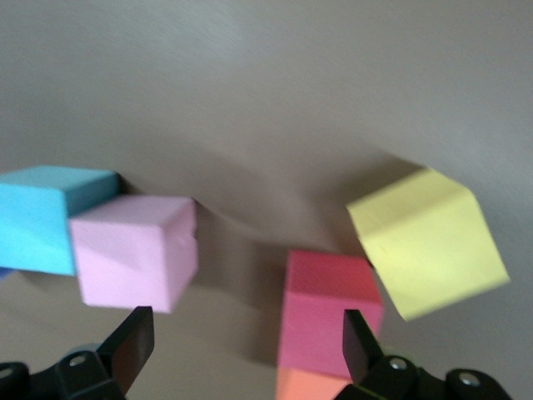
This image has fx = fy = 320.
> By how much, and which way, is the pink block at <136, 253> off to the side of the gripper? (Unit: centimetres)
7.1 cm to the left, approximately.
> Gripper-to-light blue block at <39, 196> alignment offset, please. (Unit: centimetres)
12.9 cm to the left and 6.4 cm up.
> In the wrist cam view, is the pink block at <136, 253> up or down from where the gripper points, and by how much? (Unit: centimetres)
Jog 2.9 cm up.
> How far forward must the end effector still travel before its fingertips draw level with the light blue block at <39, 196>? (Unit: centimetres)
3.5 cm.
